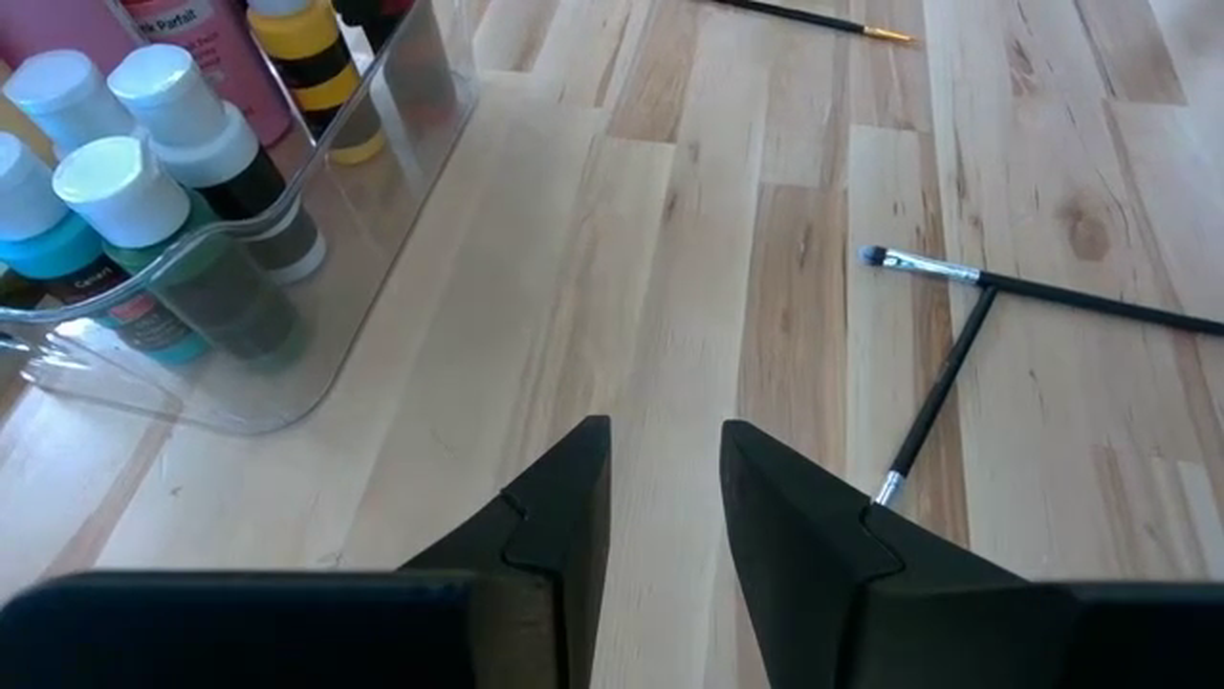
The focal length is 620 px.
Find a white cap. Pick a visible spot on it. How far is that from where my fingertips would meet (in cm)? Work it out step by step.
Where the fingertips would meet: pixel (673, 458), depth ~ 11.0 cm
White cap: pixel (111, 182), depth ~ 17.6 cm
Ahead = object depth - fingertip depth = 17.6 - 11.0 = 6.6 cm
Right of the fingertips ~ -15.5 cm
Down from the fingertips ~ -6.7 cm
Distance = sqrt(ahead**2 + right**2 + down**2) = sqrt(6.6**2 + (-15.5)**2 + (-6.7)**2) = 18.1 cm
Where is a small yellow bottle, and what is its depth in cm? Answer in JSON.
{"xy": [303, 31], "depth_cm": 25.0}
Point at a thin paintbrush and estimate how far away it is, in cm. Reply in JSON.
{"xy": [894, 259], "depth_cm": 27.8}
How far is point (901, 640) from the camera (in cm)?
5.3
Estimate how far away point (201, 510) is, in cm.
23.2
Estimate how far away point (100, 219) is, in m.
0.180
